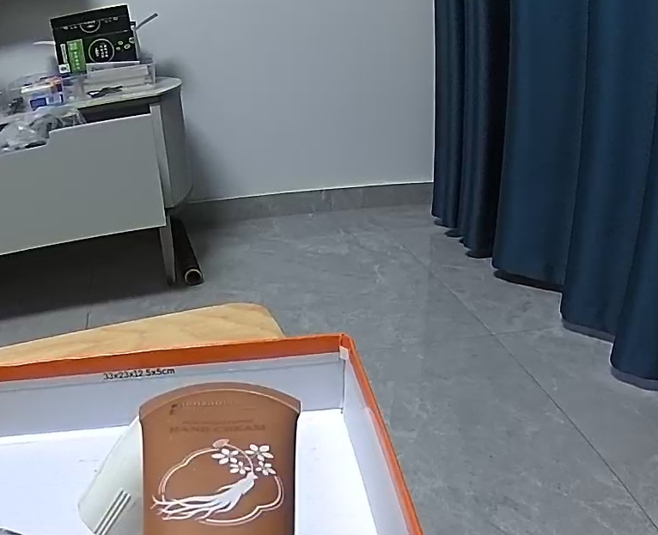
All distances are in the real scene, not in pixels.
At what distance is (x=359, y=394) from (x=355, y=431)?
26 millimetres

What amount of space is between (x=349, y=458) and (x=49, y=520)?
0.519 ft

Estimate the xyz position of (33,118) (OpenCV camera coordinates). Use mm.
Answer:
(-572, -327, 1167)

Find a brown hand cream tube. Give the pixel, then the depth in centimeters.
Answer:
(215,505), 12.8 centimeters

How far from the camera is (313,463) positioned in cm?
31.9

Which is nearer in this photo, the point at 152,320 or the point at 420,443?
the point at 152,320

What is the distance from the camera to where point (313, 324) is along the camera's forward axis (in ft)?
4.153

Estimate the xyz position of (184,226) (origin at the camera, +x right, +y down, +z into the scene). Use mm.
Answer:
(-404, -123, 1780)

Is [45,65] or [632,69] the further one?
[45,65]

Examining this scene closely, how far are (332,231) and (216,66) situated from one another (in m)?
0.540

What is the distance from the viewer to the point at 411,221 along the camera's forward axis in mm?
1818

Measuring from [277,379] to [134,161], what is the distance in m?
0.959

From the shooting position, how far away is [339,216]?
1.839 m

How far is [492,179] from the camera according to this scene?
1513 millimetres

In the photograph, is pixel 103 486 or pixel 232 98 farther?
pixel 232 98

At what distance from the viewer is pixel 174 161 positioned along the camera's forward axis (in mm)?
1351

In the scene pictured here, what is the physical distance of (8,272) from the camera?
1528mm

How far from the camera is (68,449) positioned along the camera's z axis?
1.056 feet
